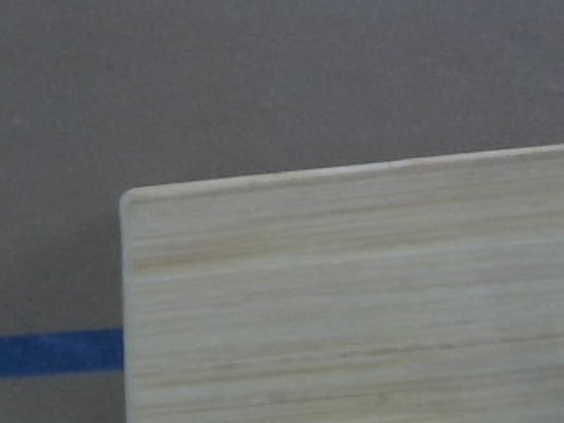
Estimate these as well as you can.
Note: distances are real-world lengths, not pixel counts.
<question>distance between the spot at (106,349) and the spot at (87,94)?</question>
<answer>Around 0.066 metres</answer>
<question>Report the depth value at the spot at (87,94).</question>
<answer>Around 0.202 metres</answer>
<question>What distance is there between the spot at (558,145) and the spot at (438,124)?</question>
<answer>Around 0.031 metres</answer>
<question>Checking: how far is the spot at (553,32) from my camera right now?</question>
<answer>Around 0.192 metres</answer>
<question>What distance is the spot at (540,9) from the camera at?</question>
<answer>Around 0.193 metres</answer>
